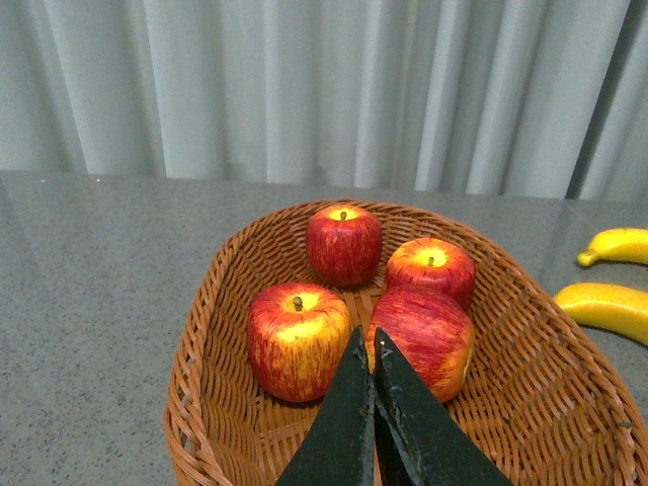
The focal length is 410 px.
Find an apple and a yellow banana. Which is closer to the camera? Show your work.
Apple: pixel (300, 328), depth ≈ 23.1 cm
Yellow banana: pixel (603, 306), depth ≈ 34.3 cm
Depths: 23.1 < 34.3
Answer: apple
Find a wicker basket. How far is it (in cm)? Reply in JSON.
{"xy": [543, 404], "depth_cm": 23.8}
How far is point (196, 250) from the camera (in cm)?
45.1
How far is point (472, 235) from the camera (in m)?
0.358
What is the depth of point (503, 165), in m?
0.641
